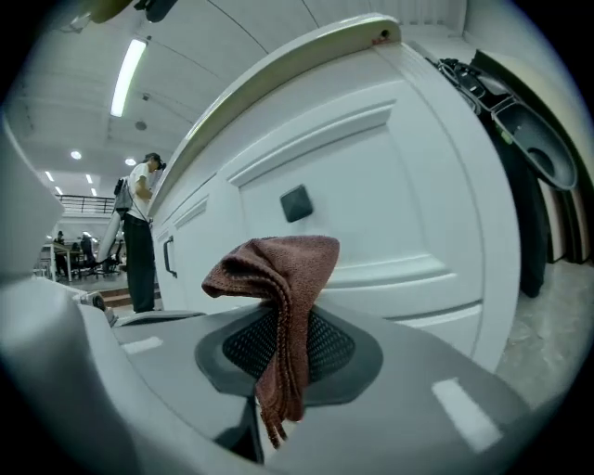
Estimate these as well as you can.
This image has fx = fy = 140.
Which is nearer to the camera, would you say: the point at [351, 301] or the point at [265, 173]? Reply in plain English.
the point at [351, 301]
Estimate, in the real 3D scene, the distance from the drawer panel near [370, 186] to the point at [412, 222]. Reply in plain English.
I'd say 1.8 in.
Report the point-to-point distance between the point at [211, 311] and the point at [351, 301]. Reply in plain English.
Best guess: 11.2 in.
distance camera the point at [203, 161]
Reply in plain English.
Close to 9.8 in.
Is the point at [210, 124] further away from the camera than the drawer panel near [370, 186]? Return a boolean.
true
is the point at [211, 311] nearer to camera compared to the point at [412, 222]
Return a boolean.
false
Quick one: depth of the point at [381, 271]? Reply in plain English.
4.1 in, roughly.
